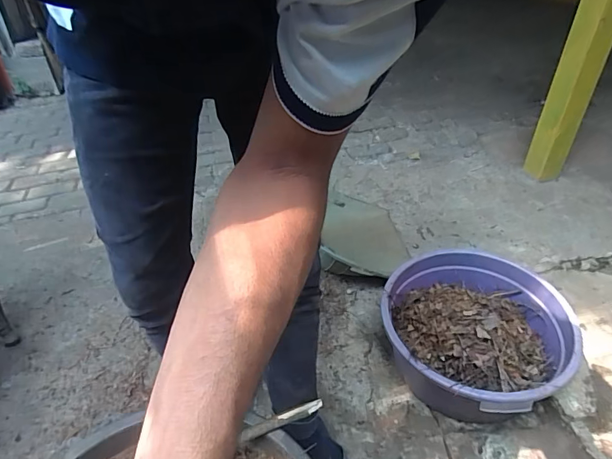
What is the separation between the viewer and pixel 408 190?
184.7 cm

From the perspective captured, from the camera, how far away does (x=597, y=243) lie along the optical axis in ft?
5.061

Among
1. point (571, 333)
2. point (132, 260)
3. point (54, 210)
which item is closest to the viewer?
point (132, 260)

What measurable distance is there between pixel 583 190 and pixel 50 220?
2.310m

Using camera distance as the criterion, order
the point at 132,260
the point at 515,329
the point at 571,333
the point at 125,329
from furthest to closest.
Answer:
1. the point at 125,329
2. the point at 515,329
3. the point at 571,333
4. the point at 132,260

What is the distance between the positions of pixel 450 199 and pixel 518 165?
1.736ft

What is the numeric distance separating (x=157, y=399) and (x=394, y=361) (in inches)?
38.48

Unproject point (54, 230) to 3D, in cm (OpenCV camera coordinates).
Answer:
(-102.7, 0.2, 171.5)

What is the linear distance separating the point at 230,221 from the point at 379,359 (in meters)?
0.947

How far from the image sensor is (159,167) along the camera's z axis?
603mm

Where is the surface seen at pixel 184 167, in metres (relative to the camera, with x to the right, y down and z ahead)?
(-0.187, -0.095, 0.645)

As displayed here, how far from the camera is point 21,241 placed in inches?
65.24

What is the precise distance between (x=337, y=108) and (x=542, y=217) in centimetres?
164.4

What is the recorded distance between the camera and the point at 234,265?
0.951 ft

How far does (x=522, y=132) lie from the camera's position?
2.268m

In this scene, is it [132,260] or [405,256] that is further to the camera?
[405,256]

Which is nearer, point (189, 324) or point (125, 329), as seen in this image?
point (189, 324)

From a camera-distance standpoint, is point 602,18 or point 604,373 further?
point 602,18

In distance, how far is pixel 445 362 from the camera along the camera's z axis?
1017mm

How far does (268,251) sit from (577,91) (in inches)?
72.06

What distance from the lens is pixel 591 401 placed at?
1.043 m

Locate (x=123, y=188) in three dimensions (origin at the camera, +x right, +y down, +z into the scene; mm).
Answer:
(-248, -56, 570)

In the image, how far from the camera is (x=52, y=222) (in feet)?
5.768
